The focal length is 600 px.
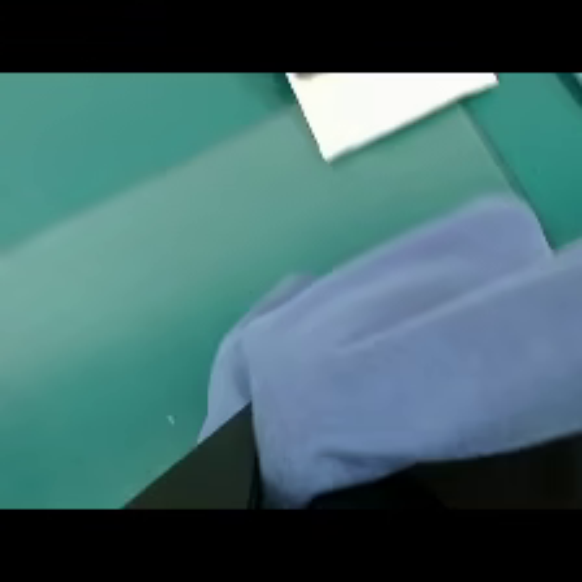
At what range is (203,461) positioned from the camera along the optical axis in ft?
0.410
